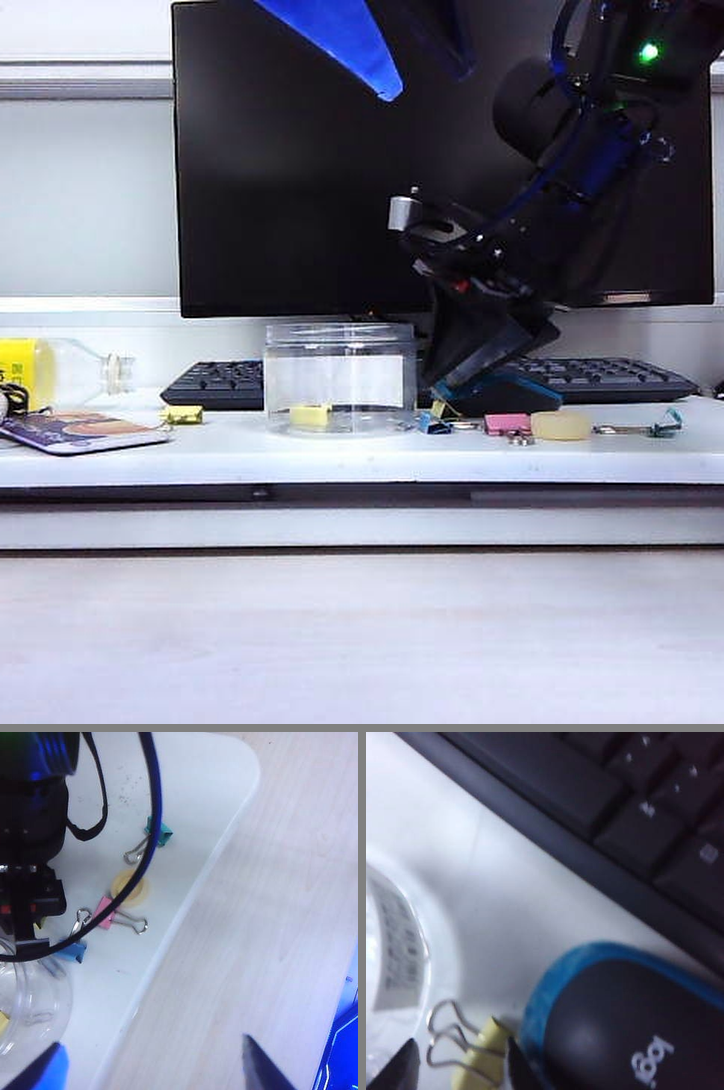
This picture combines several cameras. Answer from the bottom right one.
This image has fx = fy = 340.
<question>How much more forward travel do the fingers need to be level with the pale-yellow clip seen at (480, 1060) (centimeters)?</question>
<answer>about 1.5 centimeters</answer>
